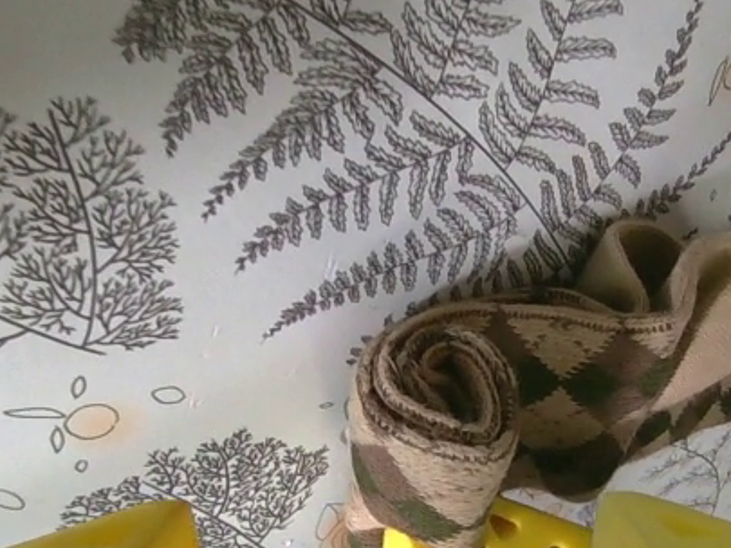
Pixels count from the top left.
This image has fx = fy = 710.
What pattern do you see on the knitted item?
Argyle-style diamonds

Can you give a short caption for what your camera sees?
A knitted item lies on a surface printed with ferns, with yellow gripper tips below.

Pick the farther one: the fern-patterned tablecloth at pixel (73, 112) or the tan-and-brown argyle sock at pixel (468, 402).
The farther one is the tan-and-brown argyle sock.

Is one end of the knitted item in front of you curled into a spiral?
Yes, one end is curled into a spiral.

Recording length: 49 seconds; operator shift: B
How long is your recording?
49 seconds

